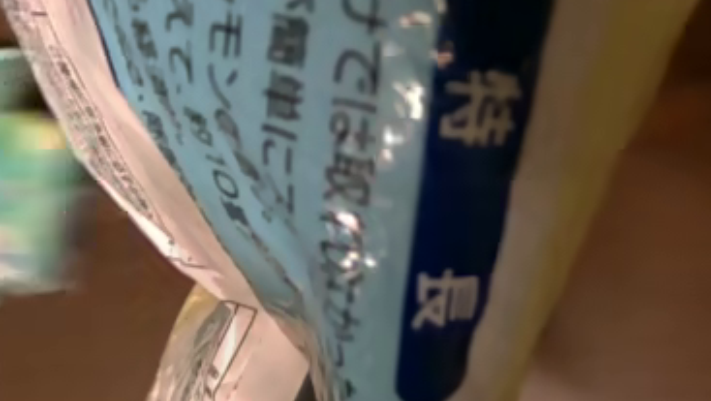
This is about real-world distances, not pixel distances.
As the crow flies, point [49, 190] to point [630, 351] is 24 centimeters.
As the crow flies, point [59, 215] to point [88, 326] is 5 centimeters.
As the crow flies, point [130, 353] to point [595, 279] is 20 centimeters.
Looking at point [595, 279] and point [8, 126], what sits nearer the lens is point [595, 279].
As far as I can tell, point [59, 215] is 29 centimeters from the camera.
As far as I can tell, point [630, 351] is 23 centimeters from the camera.
